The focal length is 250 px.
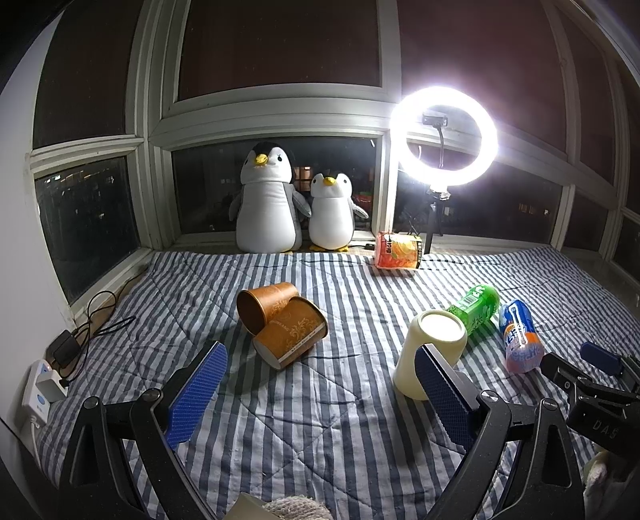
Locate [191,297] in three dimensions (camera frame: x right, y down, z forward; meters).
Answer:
(-0.261, 0.049, 0.444)

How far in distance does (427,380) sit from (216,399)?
10.37 inches

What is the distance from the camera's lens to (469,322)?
0.323 meters

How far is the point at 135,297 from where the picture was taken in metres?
0.427

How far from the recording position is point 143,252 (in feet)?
2.076

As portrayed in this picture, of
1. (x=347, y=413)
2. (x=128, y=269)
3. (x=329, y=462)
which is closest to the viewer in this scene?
(x=329, y=462)

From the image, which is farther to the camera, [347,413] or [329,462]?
[347,413]

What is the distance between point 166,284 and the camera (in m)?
0.483

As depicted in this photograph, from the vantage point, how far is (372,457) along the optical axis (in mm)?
198

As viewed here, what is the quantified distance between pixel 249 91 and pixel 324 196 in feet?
1.189

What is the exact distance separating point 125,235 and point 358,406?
0.773 m

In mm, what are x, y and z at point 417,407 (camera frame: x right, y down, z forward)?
(116, 164, 251)

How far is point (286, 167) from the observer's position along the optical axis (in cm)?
56.8

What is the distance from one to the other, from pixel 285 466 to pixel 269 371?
135mm

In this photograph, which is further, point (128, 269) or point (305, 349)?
point (128, 269)

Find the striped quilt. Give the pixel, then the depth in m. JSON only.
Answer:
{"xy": [320, 420], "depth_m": 0.242}

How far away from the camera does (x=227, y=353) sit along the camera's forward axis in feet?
1.080

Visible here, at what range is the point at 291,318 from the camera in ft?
1.017
